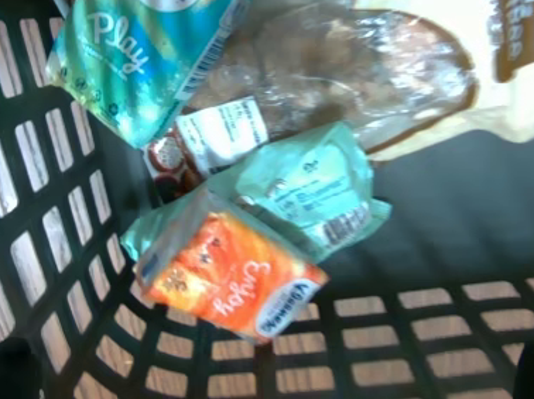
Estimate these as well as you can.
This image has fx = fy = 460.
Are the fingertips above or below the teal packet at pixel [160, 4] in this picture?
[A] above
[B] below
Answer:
B
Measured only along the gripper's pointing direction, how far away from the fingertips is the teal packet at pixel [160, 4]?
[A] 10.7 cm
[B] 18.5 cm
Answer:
A
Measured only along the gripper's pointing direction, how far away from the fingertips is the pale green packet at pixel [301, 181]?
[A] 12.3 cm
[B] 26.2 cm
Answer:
A
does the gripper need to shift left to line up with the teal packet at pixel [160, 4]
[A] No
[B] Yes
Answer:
B
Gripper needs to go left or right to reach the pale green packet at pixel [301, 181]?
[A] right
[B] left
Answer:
A
